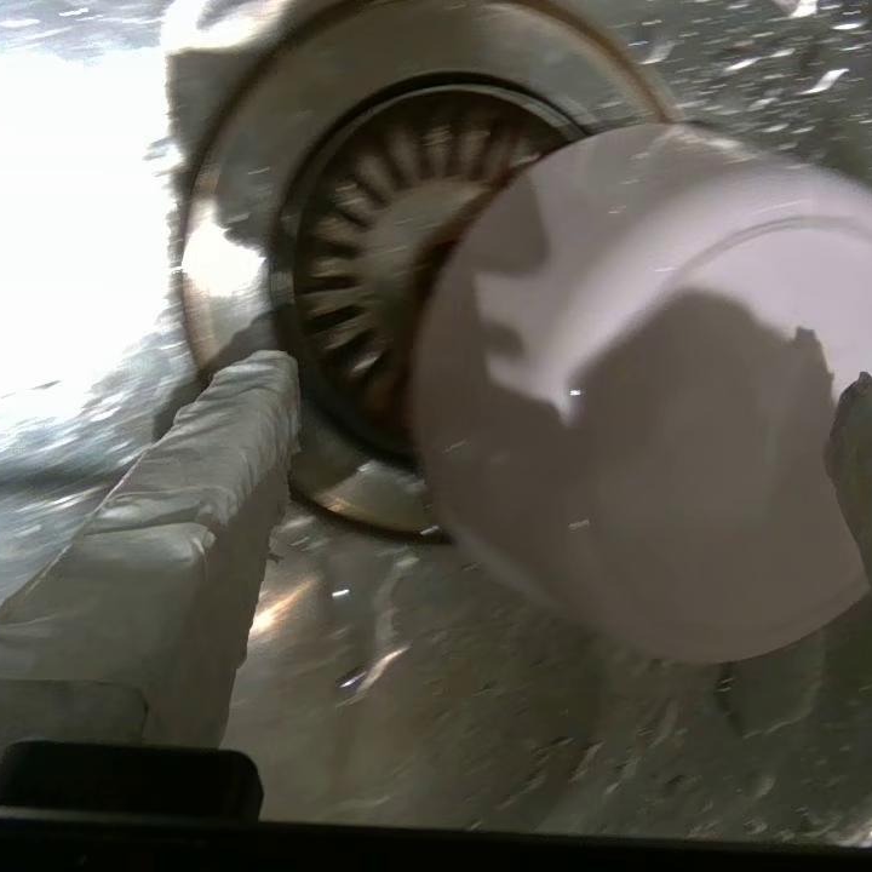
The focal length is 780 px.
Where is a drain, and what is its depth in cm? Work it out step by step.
Location: (369, 286)
Edge pixels: (312, 394), (476, 83)
Apparent span = √((476 − 312)² + (394 − 83)²) = 352 px
Real span ≈ 7.4 cm
Distance = focal length × real span / apparent span = 780 × 7.4 / 352 = 16.4 cm
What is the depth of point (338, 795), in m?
0.193
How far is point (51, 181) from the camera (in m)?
0.142
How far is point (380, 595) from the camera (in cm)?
18.6
